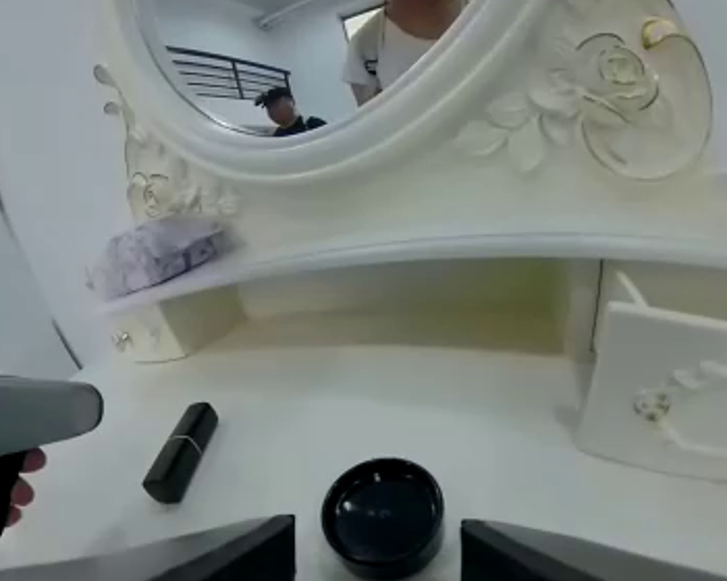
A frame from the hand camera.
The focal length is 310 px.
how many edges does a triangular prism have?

A triangular prism has nine edges.

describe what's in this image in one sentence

A white vanity table with an ornate carved mirror, a purple-and-white item on its shelf, and a black lipstick-like tube and a round black container on the tabletop, with gripper jaws at the bottom edge.

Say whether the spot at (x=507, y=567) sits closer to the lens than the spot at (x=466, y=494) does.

yes

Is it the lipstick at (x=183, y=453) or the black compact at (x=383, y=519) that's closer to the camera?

Closer: the black compact

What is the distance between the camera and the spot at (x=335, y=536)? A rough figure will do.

The spot at (x=335, y=536) sits about 95 millimetres away.

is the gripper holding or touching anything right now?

Nothing that I can see

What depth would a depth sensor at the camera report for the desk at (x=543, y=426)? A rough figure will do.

It's 138 millimetres away.

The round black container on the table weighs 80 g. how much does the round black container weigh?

80 g

